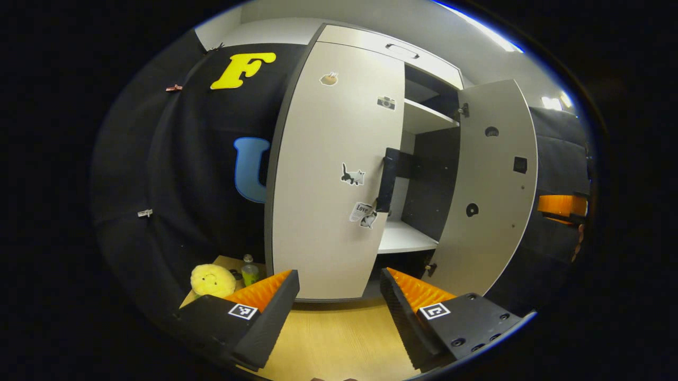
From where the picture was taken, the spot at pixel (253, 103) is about fifty-nine centimetres away.
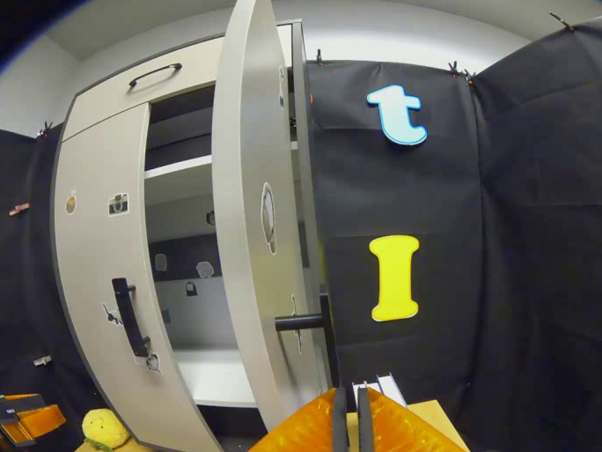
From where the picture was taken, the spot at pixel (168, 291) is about seventy-one centimetres away.
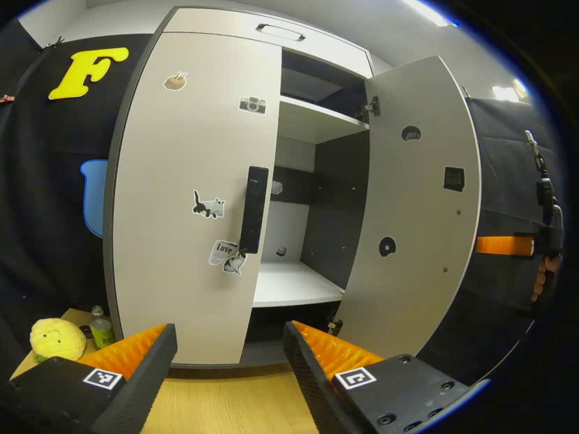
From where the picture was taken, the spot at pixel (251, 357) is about forty-three centimetres away.
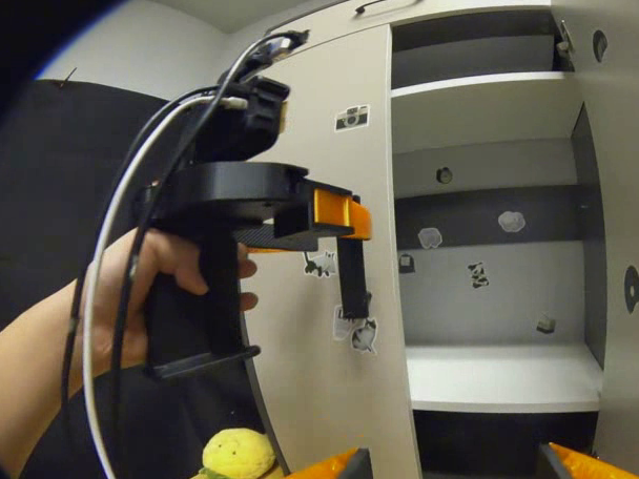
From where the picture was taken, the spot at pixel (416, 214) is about sixty-seven centimetres away.
